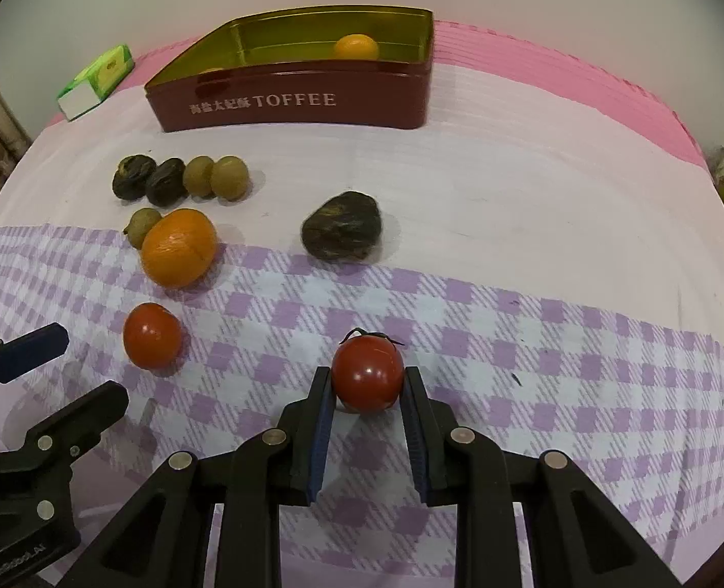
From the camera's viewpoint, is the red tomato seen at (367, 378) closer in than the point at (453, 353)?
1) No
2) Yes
2
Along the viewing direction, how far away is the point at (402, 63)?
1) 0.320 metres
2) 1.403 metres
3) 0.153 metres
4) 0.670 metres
3
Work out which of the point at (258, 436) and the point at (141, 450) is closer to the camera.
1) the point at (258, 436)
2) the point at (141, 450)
1
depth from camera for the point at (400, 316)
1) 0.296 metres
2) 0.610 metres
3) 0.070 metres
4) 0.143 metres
4
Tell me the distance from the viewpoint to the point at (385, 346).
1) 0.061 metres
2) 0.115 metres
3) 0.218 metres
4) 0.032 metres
2
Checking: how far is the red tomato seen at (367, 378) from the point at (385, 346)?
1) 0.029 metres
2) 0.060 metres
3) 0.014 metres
3
